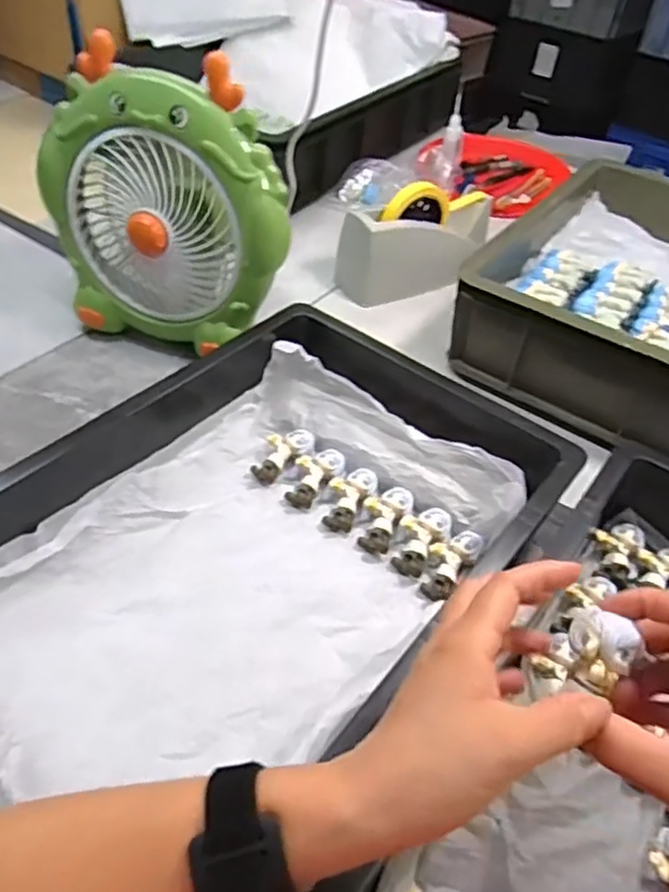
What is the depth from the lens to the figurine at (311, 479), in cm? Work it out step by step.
Edges: (337, 450), (287, 503)
Real span across the view ~ 6.4 cm
Span in pixels = sqrt((337 - 287)**2 + (503 - 450)**2) = 73 px
Focal length ~ 660 px
Depth = focal length * real span / span in pixels = 660 * 6.4 / 73 = 57.9 cm
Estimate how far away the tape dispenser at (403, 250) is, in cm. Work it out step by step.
Edges: (335, 263), (485, 240)
Real span across the view ~ 18.7 cm
Span in pixels = sqrt((485 - 335)**2 + (263 - 240)**2) = 152 px
Depth = focal length * real span / span in pixels = 660 * 18.7 / 152 = 81.2 cm
